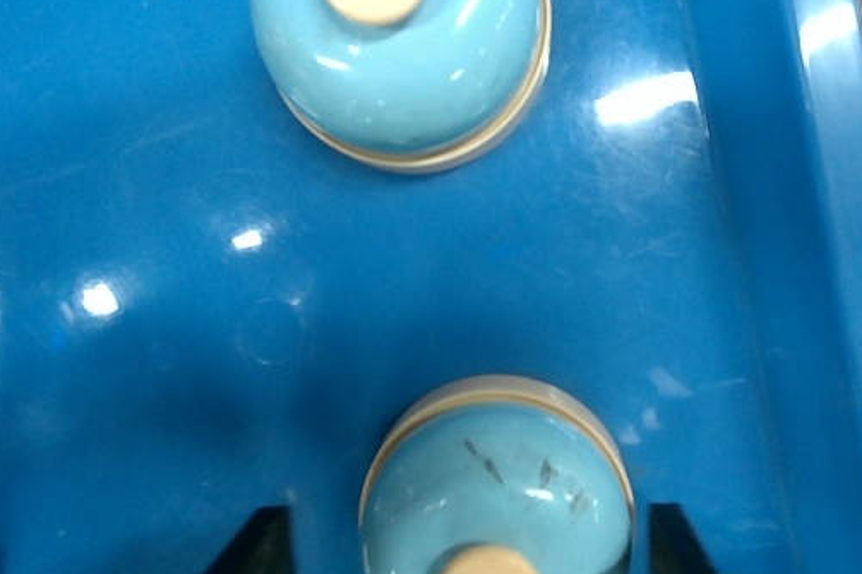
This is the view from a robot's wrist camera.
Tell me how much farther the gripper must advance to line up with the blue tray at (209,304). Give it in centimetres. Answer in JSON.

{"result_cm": 0.5}

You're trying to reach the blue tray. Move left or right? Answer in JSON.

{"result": "left"}

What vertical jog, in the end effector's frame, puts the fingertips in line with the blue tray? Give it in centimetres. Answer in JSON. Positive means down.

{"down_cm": -5.4}

